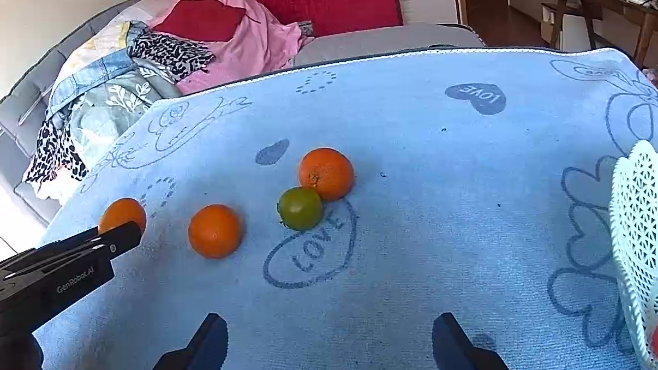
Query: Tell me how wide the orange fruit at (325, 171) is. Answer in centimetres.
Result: 4.0
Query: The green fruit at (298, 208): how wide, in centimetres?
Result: 2.9
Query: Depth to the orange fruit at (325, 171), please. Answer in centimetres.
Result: 22.7
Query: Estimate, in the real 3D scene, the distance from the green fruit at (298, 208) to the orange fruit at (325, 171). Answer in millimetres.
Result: 32
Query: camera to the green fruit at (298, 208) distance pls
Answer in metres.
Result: 0.219
